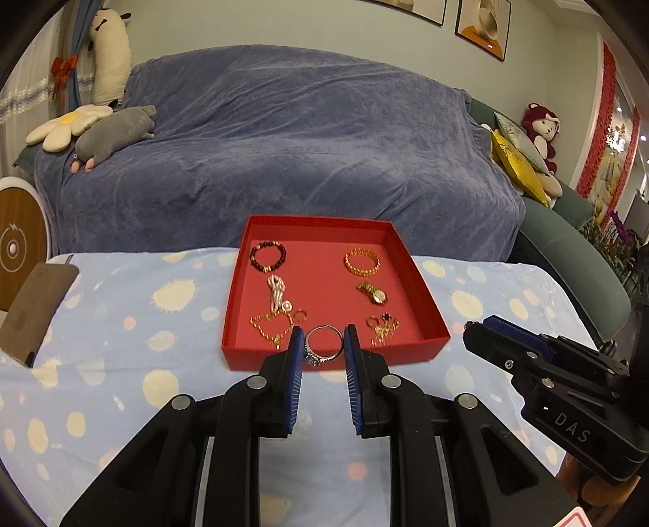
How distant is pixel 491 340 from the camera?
119 millimetres

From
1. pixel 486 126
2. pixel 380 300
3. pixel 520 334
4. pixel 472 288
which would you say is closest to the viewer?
pixel 520 334

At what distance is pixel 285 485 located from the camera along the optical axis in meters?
0.161

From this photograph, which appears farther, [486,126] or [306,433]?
[486,126]

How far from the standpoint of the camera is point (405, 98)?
3.491ft

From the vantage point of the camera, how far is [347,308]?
0.331 meters

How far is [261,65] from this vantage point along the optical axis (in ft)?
2.921

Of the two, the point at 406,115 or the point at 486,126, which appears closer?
the point at 406,115

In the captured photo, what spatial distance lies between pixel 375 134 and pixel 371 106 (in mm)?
161

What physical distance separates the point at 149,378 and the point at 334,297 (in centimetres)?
25.8

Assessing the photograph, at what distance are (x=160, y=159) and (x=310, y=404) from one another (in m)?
0.879

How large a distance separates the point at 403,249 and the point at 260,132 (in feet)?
2.857

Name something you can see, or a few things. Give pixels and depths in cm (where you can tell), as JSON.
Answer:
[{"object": "blue-covered sofa", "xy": [284, 153], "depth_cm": 76.4}, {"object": "light blue cloth", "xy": [134, 365], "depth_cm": 21.0}, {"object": "gold watch", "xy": [373, 293], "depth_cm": 34.2}, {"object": "gold chain bracelet", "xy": [362, 262]}, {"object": "dark bead bracelet", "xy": [268, 255]}, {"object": "red tray", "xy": [422, 297], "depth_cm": 31.5}]

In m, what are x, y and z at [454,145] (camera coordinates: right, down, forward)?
(0.675, -0.664, 1.071)

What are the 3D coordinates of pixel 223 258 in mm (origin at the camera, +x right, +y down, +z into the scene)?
(-158, -21, 367)

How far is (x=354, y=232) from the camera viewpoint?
0.425m

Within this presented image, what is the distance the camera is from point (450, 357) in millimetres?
288

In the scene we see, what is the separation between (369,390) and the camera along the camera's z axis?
7.6 centimetres
